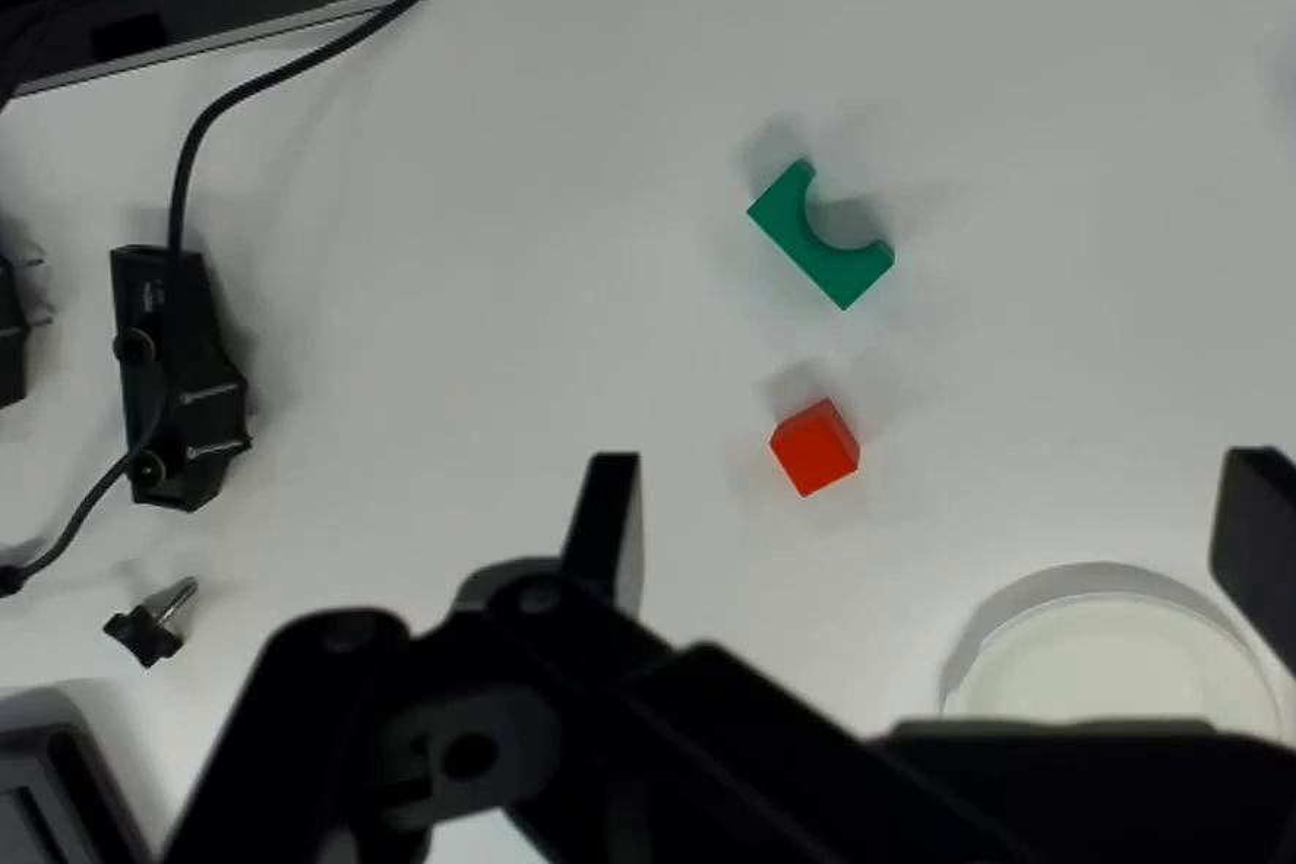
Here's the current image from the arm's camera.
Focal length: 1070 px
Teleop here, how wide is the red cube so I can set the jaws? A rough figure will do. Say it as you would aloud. Four centimetres
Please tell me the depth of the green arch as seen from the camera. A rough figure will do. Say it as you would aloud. Forty-five centimetres
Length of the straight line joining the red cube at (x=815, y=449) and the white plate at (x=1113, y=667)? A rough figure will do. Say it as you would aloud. Eighteen centimetres
